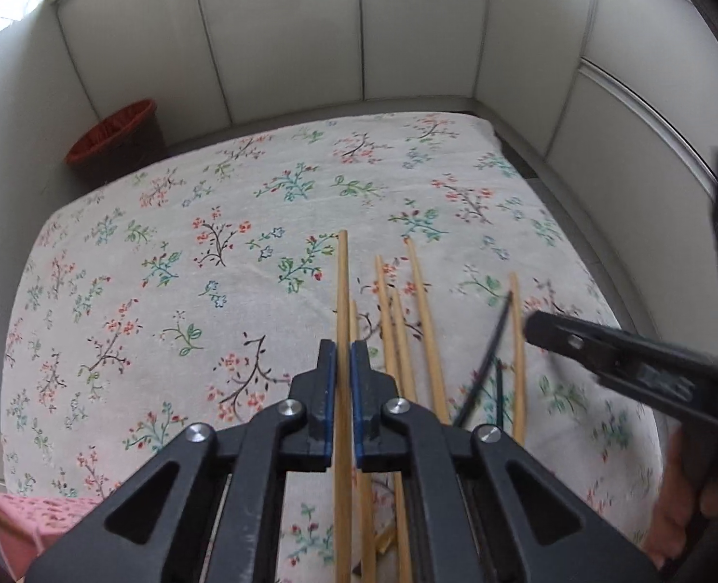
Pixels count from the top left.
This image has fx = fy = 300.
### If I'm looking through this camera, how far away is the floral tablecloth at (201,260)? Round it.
19 centimetres

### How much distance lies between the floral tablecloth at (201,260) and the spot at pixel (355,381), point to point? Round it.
16 centimetres

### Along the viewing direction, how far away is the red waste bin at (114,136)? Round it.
37 centimetres

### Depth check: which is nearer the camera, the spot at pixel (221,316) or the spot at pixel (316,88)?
the spot at pixel (221,316)

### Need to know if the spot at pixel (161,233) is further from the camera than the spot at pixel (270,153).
no

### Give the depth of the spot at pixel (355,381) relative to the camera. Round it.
10 centimetres

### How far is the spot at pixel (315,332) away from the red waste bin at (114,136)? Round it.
59 centimetres

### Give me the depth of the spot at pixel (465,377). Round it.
16 centimetres

